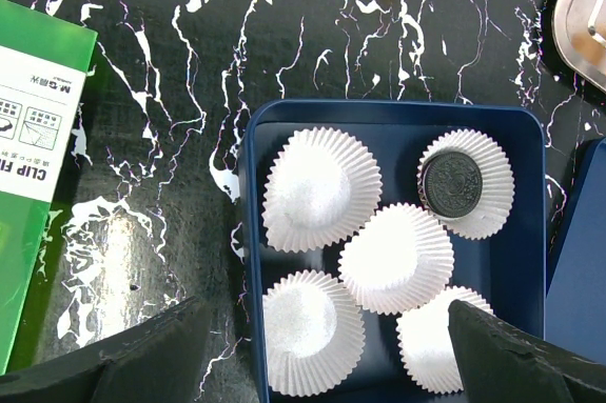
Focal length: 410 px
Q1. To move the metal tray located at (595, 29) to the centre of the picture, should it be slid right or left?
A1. left

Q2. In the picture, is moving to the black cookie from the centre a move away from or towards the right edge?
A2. towards

